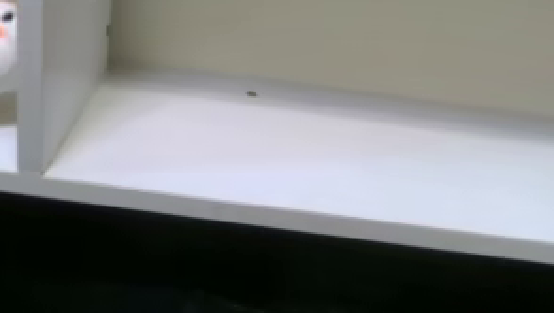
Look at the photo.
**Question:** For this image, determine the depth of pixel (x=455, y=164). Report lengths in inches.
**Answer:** I'd estimate 15.6 in.

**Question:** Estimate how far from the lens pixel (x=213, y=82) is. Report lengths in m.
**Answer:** About 0.463 m from the camera.

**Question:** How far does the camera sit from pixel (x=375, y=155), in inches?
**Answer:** Depth: 15.4 in.

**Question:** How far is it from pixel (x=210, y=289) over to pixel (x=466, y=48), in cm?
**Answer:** About 27.0 cm apart.

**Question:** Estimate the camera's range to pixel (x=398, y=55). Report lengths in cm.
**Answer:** Close to 48.5 cm.

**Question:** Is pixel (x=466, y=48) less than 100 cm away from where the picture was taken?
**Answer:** Yes

